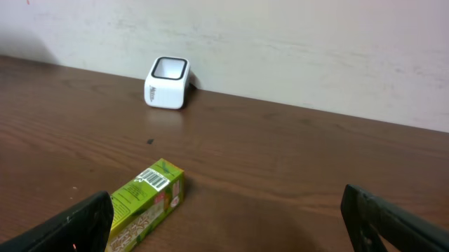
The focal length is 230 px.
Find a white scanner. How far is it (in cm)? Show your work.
Location: (167, 78)
Endpoints: (145, 79), (188, 85)
Apparent size = √((188 - 145)² + (85 - 79)²) = 43 px
Real size ≈ 8.9 cm
Depth = focal length × real size / apparent size = 230 × 8.9 / 43 = 47.6 cm
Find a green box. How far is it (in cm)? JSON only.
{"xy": [147, 199], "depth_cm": 22.1}
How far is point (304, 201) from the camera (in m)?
0.313
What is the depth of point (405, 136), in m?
0.497
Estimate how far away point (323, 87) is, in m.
0.538
